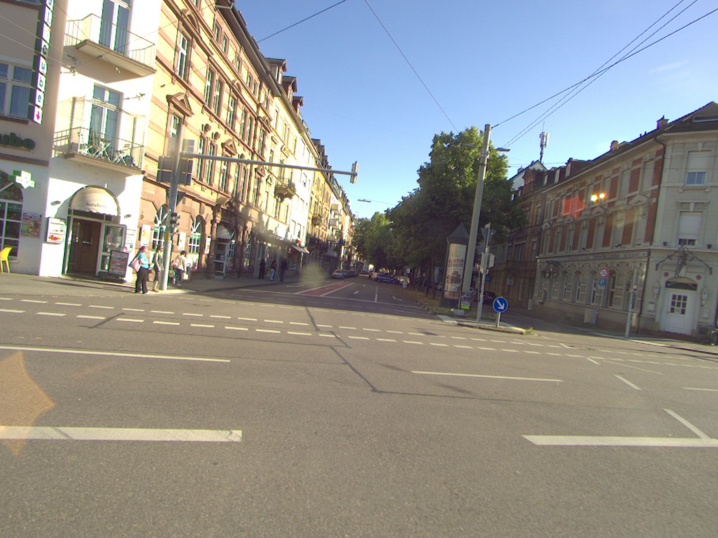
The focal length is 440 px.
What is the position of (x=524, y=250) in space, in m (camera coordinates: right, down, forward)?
(18.23, -1.91, 48.75)

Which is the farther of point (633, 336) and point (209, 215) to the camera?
point (209, 215)

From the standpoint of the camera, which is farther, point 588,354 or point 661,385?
point 588,354

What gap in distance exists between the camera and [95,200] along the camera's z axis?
1618 cm

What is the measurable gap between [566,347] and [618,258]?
18597mm

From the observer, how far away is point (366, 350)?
28.9 ft

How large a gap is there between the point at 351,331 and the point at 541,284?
36.2 m

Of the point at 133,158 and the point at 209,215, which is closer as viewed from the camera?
the point at 133,158

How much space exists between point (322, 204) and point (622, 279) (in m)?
47.9

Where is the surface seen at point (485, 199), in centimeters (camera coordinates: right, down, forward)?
(852, -449, 2999)

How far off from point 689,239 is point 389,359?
24558 millimetres

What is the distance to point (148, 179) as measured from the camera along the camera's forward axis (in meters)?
18.7

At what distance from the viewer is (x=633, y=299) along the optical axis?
2266cm

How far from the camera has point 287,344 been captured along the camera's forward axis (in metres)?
8.34

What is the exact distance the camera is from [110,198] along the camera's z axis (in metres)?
16.6

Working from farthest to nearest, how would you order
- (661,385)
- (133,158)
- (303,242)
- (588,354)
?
(303,242) → (133,158) → (588,354) → (661,385)

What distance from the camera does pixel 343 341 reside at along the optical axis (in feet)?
31.1

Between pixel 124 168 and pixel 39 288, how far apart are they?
604 centimetres

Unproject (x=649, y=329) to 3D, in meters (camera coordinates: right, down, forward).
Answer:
(16.67, 3.35, 25.16)

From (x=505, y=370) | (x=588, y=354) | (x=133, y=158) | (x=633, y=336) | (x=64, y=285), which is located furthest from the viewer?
(x=633, y=336)

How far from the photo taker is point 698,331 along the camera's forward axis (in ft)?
77.9

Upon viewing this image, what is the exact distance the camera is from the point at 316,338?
9541mm

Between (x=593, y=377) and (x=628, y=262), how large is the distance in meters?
23.0
